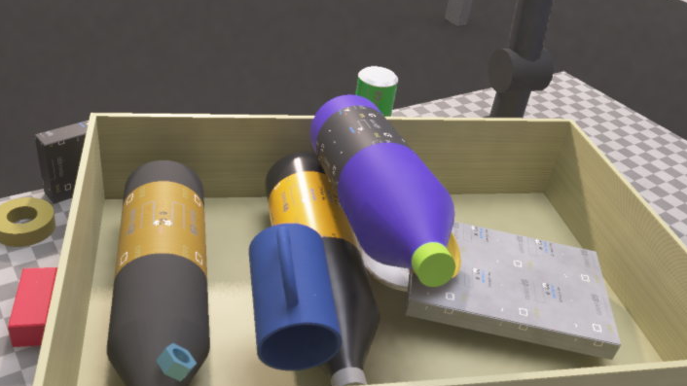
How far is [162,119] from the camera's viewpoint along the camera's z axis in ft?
2.502

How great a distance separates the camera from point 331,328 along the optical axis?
526 millimetres

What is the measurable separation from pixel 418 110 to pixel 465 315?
0.506m

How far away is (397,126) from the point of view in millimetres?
831

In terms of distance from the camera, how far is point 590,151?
2.737 ft

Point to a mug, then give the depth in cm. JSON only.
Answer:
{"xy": [292, 300], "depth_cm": 51.6}

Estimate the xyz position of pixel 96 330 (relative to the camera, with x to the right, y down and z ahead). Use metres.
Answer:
(-0.240, 0.134, 0.650)

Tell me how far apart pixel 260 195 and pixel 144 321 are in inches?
12.62

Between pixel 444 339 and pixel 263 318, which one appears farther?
pixel 444 339

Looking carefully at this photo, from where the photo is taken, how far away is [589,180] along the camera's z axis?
0.837 m

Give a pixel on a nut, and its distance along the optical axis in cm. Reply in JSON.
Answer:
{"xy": [176, 362], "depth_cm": 52.2}

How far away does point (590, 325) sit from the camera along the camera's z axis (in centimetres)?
68.2

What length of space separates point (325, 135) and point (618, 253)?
372 millimetres

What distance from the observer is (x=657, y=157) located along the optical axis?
1078 millimetres

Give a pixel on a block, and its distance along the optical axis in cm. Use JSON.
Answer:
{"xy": [31, 306], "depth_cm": 62.9}

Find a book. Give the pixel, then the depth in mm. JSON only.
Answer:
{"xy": [523, 293], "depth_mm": 705}

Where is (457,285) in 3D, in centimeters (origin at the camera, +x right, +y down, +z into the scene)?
(11.9, 9.6, 69.8)

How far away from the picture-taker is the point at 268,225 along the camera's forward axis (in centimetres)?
81.2

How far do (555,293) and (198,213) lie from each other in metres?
0.388

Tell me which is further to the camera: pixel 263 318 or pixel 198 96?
pixel 198 96

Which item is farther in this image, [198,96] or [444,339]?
[198,96]
